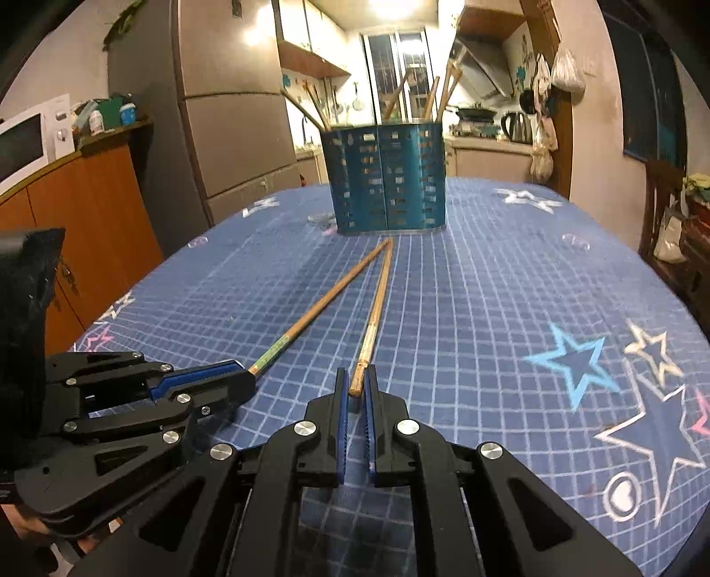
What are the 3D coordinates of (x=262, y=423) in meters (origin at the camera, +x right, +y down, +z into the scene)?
(-0.052, 0.069, 0.138)

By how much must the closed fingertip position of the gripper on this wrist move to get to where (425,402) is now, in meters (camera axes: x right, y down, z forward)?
(0.037, 0.018, 0.008)

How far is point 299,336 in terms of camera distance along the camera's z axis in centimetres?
19.7

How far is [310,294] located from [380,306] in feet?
0.230

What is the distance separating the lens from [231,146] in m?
0.744

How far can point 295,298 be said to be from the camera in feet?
0.794

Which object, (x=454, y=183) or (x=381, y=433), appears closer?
(x=381, y=433)

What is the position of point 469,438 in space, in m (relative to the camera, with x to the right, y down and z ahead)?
(0.057, 0.067, 0.114)

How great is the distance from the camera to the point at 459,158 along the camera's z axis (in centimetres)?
125.4

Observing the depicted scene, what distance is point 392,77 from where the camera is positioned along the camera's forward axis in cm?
246.6

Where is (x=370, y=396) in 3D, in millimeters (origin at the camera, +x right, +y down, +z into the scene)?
(6, 35, 99)

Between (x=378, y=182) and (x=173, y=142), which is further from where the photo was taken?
(x=173, y=142)

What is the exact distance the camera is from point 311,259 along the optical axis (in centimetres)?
30.3

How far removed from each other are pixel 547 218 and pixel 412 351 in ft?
1.182

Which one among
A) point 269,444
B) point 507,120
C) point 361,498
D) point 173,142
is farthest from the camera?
point 507,120

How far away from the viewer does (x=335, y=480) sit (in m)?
0.066

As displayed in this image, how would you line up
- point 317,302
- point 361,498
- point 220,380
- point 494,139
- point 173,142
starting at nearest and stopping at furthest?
point 361,498 → point 220,380 → point 317,302 → point 173,142 → point 494,139

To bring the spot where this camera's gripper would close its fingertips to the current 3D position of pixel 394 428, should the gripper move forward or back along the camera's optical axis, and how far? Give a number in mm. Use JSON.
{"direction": "back", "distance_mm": 50}

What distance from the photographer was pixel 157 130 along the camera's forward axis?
60.5 cm

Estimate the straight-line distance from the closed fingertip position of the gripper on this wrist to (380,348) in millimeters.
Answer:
51

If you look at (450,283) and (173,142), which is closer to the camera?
(450,283)

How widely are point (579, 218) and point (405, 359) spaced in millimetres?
443

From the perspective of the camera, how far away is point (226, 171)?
2.470 feet

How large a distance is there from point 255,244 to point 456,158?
52.32 inches

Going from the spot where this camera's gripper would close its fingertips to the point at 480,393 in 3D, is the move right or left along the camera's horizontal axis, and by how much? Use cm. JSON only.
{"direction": "right", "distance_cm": 6.9}

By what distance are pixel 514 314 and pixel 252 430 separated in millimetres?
195
